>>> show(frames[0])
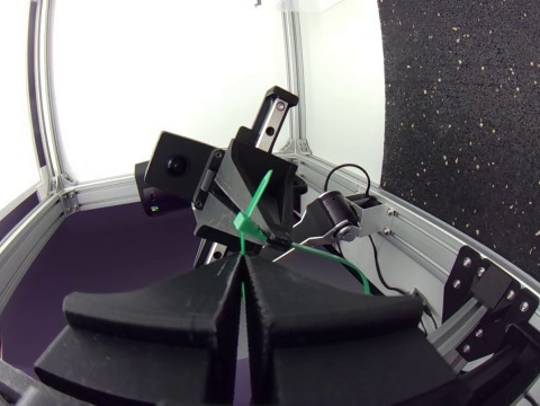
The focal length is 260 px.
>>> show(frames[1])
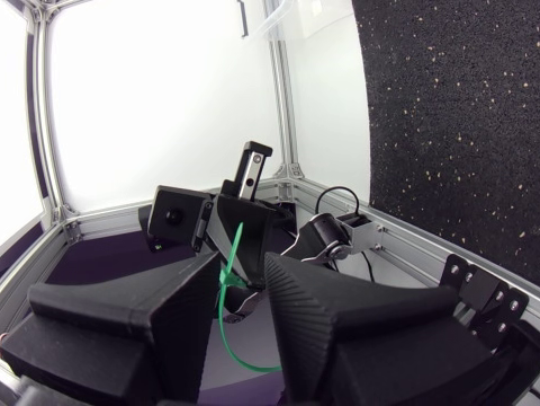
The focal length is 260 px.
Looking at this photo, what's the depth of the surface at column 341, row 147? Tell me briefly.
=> 23.0 inches.
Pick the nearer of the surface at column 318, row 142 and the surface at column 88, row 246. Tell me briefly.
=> Closer: the surface at column 318, row 142
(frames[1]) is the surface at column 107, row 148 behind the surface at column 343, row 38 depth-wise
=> yes
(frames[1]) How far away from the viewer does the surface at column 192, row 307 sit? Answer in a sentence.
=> I'd estimate 2.8 inches.
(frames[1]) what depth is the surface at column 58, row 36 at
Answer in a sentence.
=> The depth is 17.5 inches.
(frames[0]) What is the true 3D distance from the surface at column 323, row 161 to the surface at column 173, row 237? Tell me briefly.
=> Approximately 79.9 inches.
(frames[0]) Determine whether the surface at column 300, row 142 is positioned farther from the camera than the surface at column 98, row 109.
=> yes
